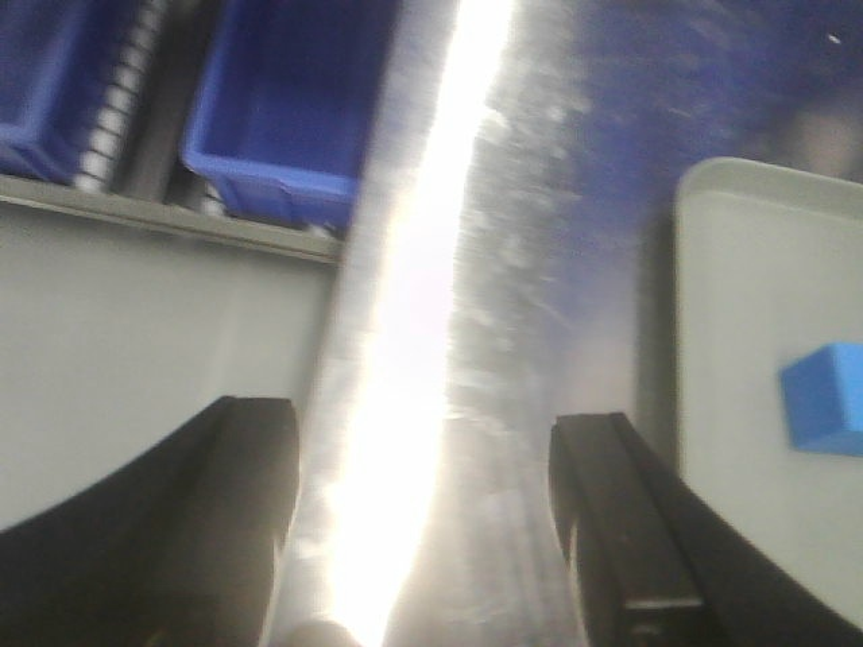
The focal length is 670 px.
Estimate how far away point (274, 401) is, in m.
0.112
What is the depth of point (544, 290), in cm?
29.6
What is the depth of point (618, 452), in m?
0.099
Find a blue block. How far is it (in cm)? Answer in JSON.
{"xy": [823, 384], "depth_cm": 26.5}
